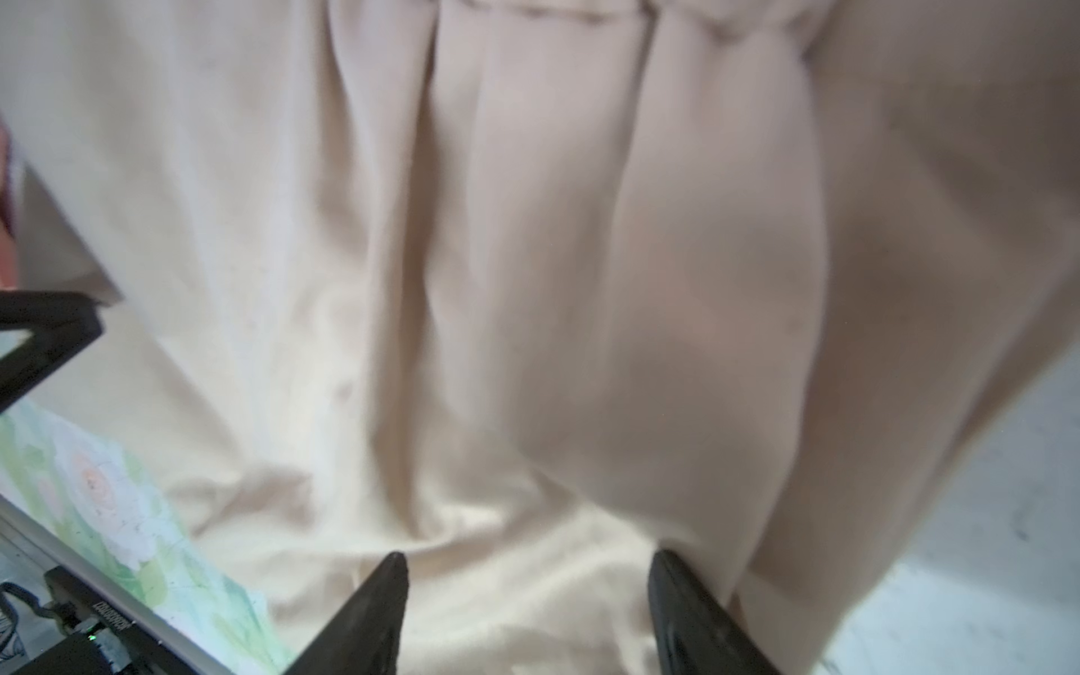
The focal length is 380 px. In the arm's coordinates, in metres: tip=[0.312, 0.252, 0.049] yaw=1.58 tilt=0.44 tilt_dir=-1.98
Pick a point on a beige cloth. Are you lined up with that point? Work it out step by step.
Beige cloth: pixel (567, 282)
Going straight down, the gripper lands at: (551, 522)
Offset right in the image ~ 0.006 m
Offset up in the image ~ 0.066 m
Image right, in the arm's axes = (cos(yaw), sin(yaw)) = (cos(1.58), sin(1.58)) = (-0.009, 1.000)
Image up, in the arm's axes = (-sin(yaw), cos(yaw)) = (-1.000, -0.009)
Move = offset right * image right + offset up * image up = 0.006 * (-0.009, 1.000) + 0.066 * (-1.000, -0.009) = (-0.066, 0.005) m
Goal = tip + move = (0.312, 0.252) + (-0.066, 0.005) = (0.246, 0.257) m
Length of the move = sqrt((-0.066)**2 + 0.005**2) = 0.066 m
Lined up (within 0.02 m)? 0.066 >= 0.02, so no
